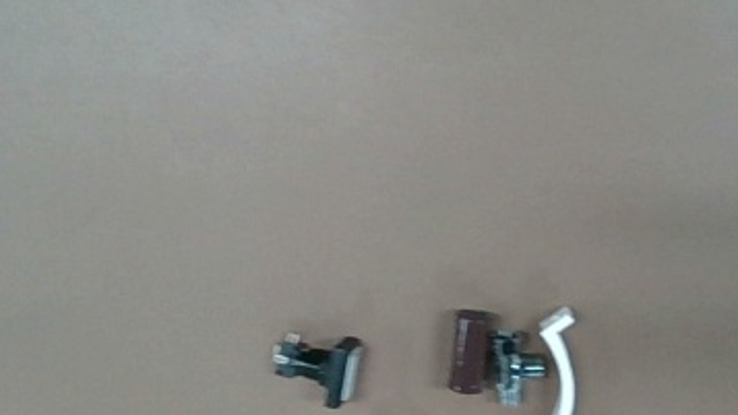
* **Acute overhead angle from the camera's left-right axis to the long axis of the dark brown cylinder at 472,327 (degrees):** 89
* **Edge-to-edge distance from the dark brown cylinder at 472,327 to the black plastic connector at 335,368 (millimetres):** 68
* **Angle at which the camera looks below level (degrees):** 80
